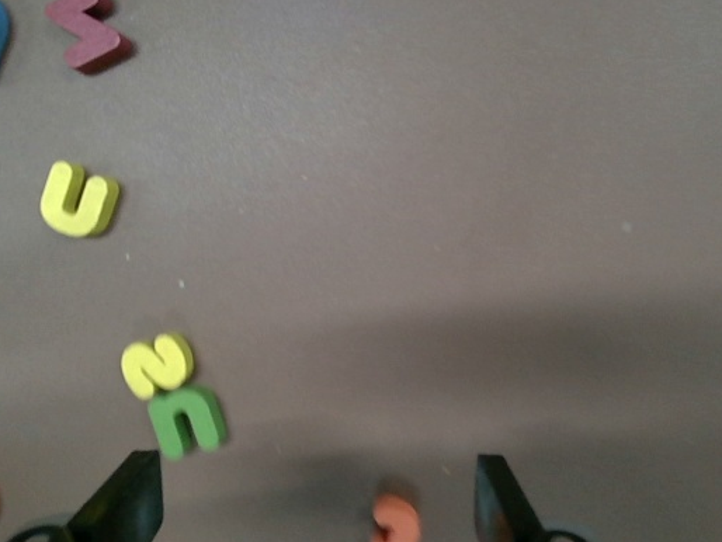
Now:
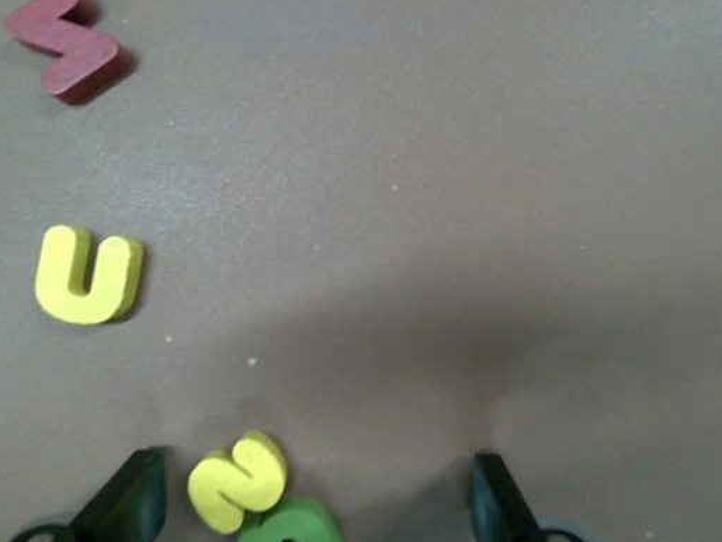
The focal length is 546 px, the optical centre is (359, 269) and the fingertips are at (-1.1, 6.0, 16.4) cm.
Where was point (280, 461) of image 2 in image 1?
[186, 357]
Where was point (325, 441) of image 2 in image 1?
[223, 351]
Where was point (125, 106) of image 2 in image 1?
[123, 81]
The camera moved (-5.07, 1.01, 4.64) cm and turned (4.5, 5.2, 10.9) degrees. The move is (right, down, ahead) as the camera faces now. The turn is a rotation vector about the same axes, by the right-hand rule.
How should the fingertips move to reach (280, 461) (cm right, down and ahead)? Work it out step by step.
Same point in image 1: (186, 357)
Lens distortion: small
Without the rotation = (186, 357) rotated by (-4.5, -5.2, -10.9) degrees = (151, 443)
Parallax in x = 151 - 280 = -129 px
Pixels from centre = 151 - 359 = -208 px
Depth = (focal length × move right - pixels from centre × move ahead) / parallax = (546 × (-5.07) - (-208) × 4.64) / (-129) = (-2768.22 - (-965.12)) / (-129) = -1803.1 / (-129) = 14.0 cm
Right of the camera = (x - centre x) × depth / focal length = (280 - 359) × 14.0 / 546 = -2.0 cm
Down from the camera = (y - centre y) × depth / focal length = (461 - 269) × 14.0 / 546 = 4.9 cm
Offset = (right, down, depth) - fingertips = (-2.0, 4.9, 14.0) - (-1.1, 6.0, 16.4) = (-0.9, -1.1, -2.4) cm
Between the fingers? maybe
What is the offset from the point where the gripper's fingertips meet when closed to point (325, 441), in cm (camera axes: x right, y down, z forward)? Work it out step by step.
Same point in image 1: (223, 351)
Lens distortion: small
Without the rotation = (223, 351) rotated by (-4.5, -5.2, -10.9) degrees = (190, 428)
Parallax in x = 190 - 325 = -135 px
Pixels from centre = 190 - 359 = -169 px
Depth = (focal length × move right - pixels from centre × move ahead) / parallax = (546 × (-5.07) - (-169) × 4.64) / (-135) = (-2768.22 - (-784.16)) / (-135) = -1984.06 / (-135) = 14.7 cm
Right of the camera = (x - centre x) × depth / focal length = (325 - 359) × 14.7 / 546 = -0.9 cm
Down from the camera = (y - centre y) × depth / focal length = (441 - 269) × 14.7 / 546 = 4.6 cm
Offset = (right, down, depth) - fingertips = (-0.9, 4.6, 14.7) - (-1.1, 6.0, 16.4) = (0.2, -1.4, -1.7) cm
Between the fingers? maybe
